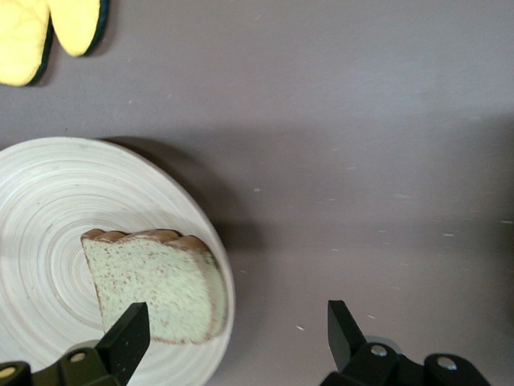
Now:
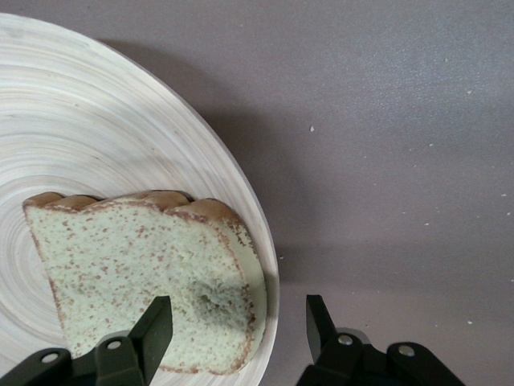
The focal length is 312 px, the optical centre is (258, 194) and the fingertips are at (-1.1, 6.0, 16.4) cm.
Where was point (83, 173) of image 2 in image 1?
[116, 217]
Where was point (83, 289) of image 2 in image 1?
[116, 290]
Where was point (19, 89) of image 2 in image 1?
[82, 171]
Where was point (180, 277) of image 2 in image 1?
[173, 282]
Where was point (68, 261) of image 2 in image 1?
[107, 272]
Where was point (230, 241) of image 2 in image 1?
[200, 261]
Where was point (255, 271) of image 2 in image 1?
[216, 279]
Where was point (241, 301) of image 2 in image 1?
[207, 297]
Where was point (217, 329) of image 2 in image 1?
[195, 314]
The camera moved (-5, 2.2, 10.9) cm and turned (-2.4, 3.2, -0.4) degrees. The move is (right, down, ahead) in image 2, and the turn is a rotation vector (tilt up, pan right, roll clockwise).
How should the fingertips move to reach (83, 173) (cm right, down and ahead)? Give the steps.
Match in image 1: (116, 217)
Lens distortion: small
With the camera's turn undone = (116, 217) rotated by (2.4, -3.2, 0.4) degrees = (95, 203)
Parallax in y = 203 − 173 = 30 px
Pixels from centre = 203 − 194 = 9 px
Depth = (focal length × move down − pixels from centre × move ahead) ÷ parallax = (312 × 2.2 − 9 × 10.9) ÷ 30 = (686.4 − 98.1) ÷ 30 = 588.3 ÷ 30 = 19.6 cm
Right of the camera ≈ -11.2 cm
Down from the camera ≈ -1.3 cm
From the fingertips = (right, down, depth) − fingertips = (-11.2, -1.3, 19.6) − (-1.1, 6.0, 16.4) = (-10.1, -7.3, 3.2) cm
Between the fingers? no
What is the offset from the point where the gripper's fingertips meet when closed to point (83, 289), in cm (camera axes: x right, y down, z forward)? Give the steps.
Match in image 1: (116, 290)
Lens distortion: small, but the shift is too small to rely on once the turn is undone
Depth by eye ≈ 18.9 cm
Right of the camera = (x − centre x) × depth ÷ focal length = (83 − 258) × 18.9 ÷ 312 = -10.6 cm
Down from the camera = (y − centre y) × depth ÷ focal length = (289 − 194) × 18.9 ÷ 312 = 5.8 cm
From the fingertips = (right, down, depth) − fingertips = (-10.6, 5.8, 18.9) − (-1.1, 6.0, 16.4) = (-9.5, -0.2, 2.5) cm
Between the fingers? no
